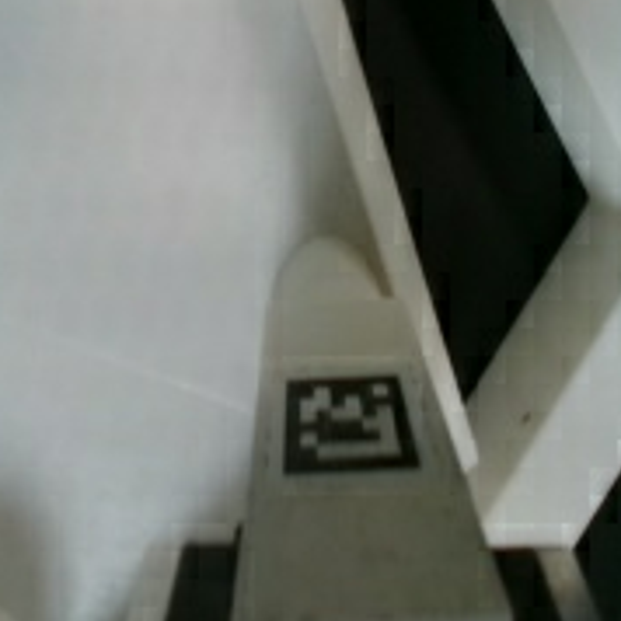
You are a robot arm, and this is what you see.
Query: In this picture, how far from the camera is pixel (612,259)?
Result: 14 cm.
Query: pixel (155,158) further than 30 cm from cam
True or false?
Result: False.
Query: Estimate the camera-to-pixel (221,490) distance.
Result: 16 cm.
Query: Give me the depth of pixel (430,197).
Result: 15 cm.
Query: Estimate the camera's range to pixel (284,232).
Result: 15 cm.
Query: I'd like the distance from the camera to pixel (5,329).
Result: 15 cm.
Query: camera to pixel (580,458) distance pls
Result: 14 cm.
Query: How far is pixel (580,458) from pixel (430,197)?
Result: 5 cm.
